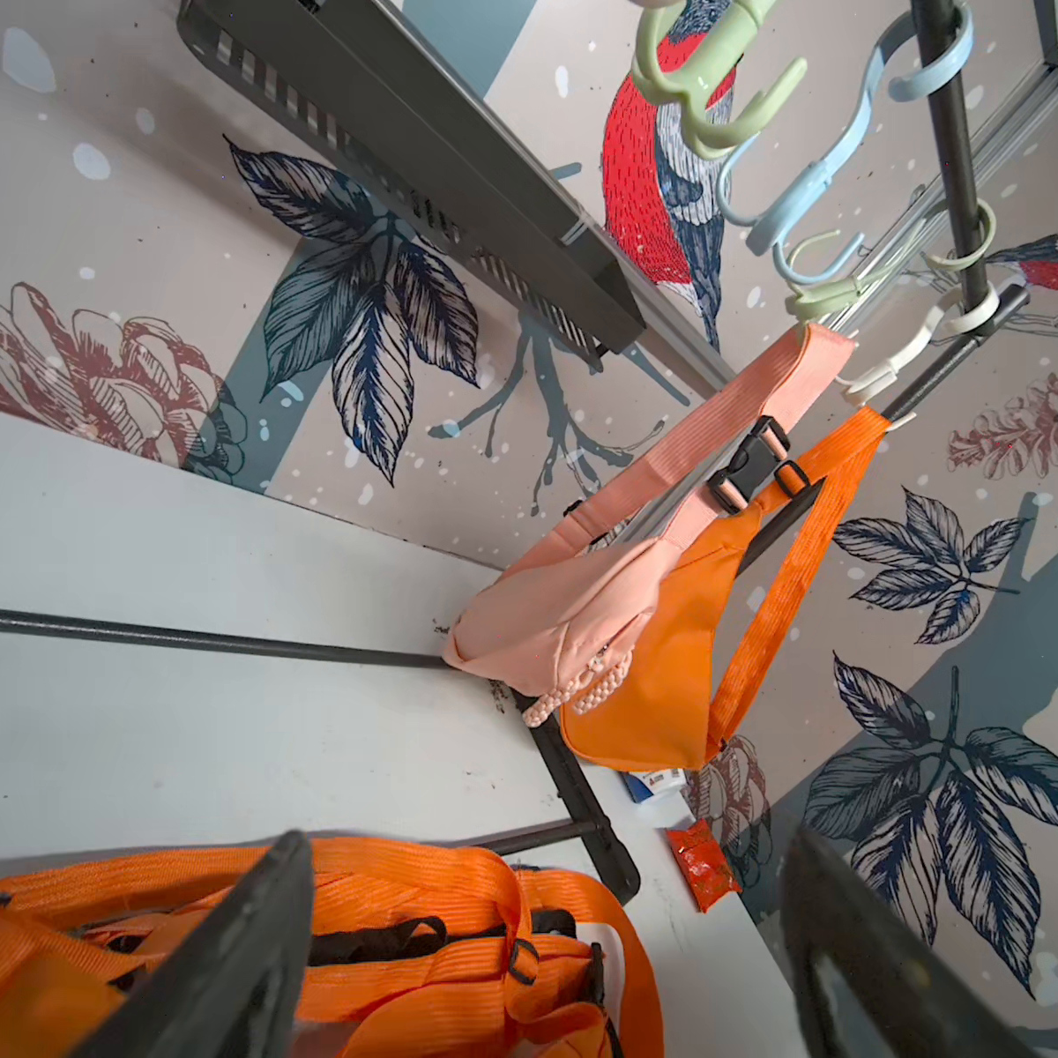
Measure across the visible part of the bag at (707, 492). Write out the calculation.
Actual size ~ 33.5 cm
Edge pixels: (502, 681), (835, 376)
Apparent size = sqrt((835 - 502)**2 + (681 - 376)**2) = 452 px
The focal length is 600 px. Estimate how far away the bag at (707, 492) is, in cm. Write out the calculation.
Depth = focal length * actual size / apparent size = 600 * 33.5 / 452 = 44.5 cm
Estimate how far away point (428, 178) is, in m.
0.405
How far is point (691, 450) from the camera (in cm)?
45.6
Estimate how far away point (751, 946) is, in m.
0.663
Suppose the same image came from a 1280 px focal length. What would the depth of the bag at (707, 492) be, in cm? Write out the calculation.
Depth = focal length * actual size / apparent size = 1280 * 33.5 / 452 = 94.9 cm
